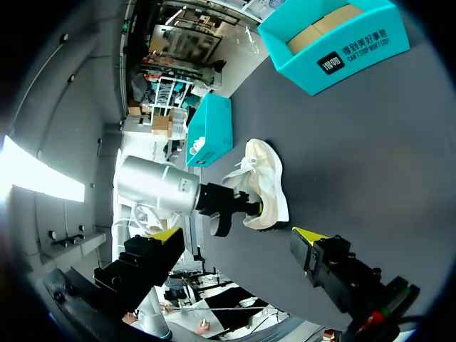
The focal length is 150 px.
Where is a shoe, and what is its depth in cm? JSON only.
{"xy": [257, 178], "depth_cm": 39.2}
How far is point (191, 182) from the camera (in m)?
0.299
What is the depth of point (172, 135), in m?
2.707
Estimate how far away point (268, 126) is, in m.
0.489
